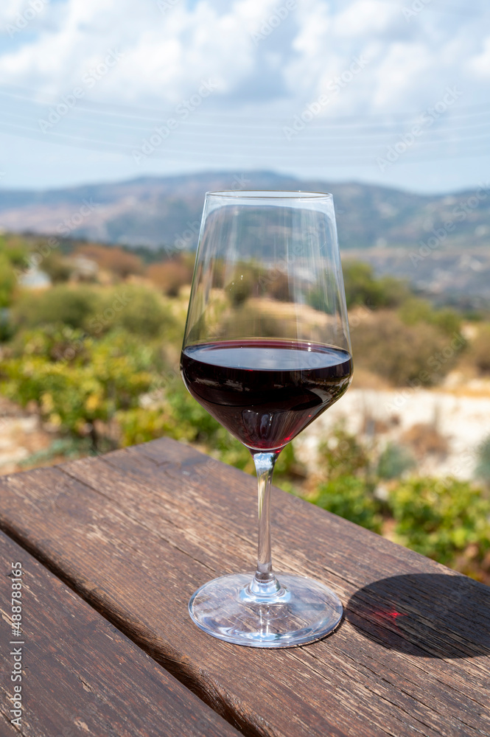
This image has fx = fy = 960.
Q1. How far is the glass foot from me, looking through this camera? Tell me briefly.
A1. Looks like 51.0cm.

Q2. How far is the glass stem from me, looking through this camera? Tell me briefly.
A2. Looks like 51.6cm.

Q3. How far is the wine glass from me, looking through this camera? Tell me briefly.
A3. Looks like 48.8cm.

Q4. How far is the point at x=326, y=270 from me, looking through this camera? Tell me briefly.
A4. Looks like 48.9cm.

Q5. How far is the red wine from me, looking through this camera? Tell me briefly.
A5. Looks like 49.0cm.

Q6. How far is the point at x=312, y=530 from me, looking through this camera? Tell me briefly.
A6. Looks like 60.8cm.

